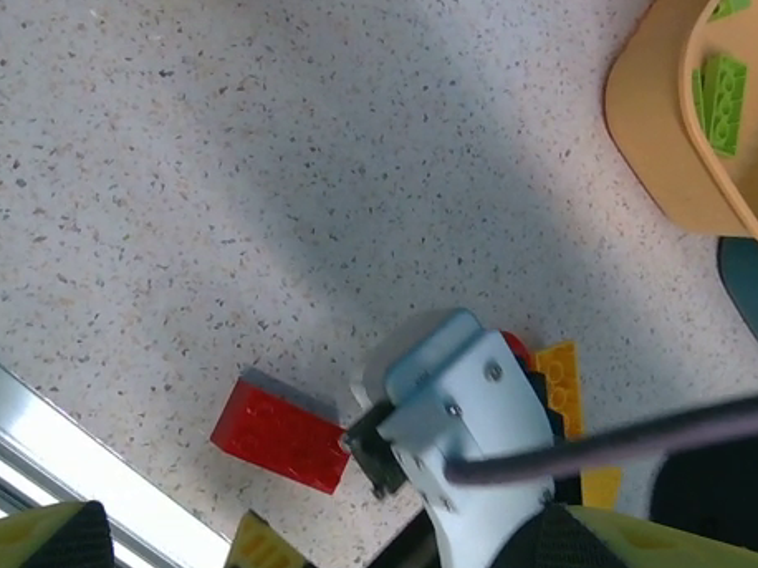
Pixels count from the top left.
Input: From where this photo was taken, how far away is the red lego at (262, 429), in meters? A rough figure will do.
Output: The camera is 0.29 meters from the red lego at (262, 429).
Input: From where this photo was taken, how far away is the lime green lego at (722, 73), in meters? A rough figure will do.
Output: The camera is 0.43 meters from the lime green lego at (722, 73).
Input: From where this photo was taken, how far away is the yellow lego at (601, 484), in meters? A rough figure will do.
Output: The camera is 0.38 meters from the yellow lego at (601, 484).
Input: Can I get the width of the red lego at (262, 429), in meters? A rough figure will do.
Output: Something like 0.03 meters.
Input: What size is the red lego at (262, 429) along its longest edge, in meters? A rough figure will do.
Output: Estimated 0.07 meters.
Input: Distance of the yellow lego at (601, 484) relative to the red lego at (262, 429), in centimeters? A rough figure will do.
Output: Just about 22 centimeters.
